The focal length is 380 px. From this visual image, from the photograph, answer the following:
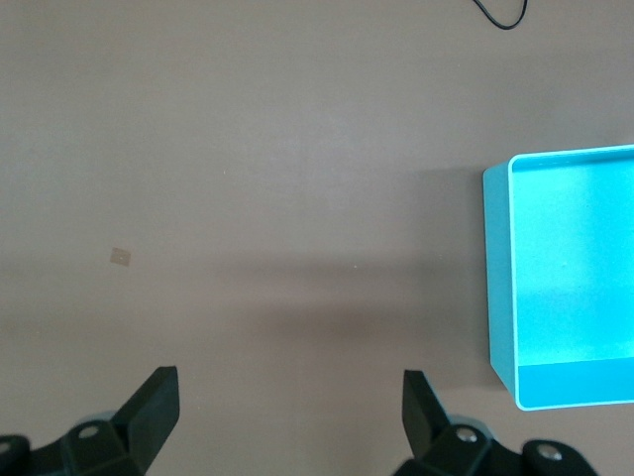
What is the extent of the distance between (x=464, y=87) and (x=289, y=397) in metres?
0.53

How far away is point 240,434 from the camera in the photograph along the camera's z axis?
1.983ft

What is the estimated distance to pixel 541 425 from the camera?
588mm

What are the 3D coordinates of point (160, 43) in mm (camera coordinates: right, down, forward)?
(-225, -279, 540)

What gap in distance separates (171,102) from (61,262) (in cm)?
29.6

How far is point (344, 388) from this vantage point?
1.936ft

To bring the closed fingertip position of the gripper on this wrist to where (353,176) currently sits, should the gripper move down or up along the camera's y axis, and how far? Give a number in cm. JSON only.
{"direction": "up", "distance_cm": 15.1}

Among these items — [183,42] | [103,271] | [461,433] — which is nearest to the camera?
[461,433]

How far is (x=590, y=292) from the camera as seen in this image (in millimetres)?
557

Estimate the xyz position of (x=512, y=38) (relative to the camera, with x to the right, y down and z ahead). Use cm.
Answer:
(26.7, -27.9, 52.6)

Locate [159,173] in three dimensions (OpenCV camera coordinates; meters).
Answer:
(-0.235, -0.098, 0.562)

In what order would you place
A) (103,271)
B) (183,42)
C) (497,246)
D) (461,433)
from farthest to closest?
(103,271), (183,42), (497,246), (461,433)

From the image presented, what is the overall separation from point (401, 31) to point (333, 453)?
0.64m

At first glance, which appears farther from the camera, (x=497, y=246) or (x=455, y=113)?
(x=455, y=113)

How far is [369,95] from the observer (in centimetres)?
54.0

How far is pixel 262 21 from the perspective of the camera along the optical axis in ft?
1.75

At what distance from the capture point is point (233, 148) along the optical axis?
554 mm

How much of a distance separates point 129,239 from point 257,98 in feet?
0.93

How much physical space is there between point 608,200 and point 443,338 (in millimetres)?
307

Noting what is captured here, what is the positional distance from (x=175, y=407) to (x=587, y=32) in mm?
665

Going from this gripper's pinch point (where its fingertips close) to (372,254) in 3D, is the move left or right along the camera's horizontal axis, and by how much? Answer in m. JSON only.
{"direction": "right", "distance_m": 0.089}

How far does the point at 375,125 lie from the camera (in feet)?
1.79

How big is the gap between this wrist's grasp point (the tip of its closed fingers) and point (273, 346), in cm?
44.0

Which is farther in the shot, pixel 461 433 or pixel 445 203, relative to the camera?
pixel 445 203

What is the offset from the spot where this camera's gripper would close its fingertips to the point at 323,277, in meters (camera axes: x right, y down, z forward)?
(0.017, -0.004, 0.408)

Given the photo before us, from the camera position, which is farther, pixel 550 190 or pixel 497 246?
pixel 550 190

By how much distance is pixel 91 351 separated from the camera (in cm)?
59.7
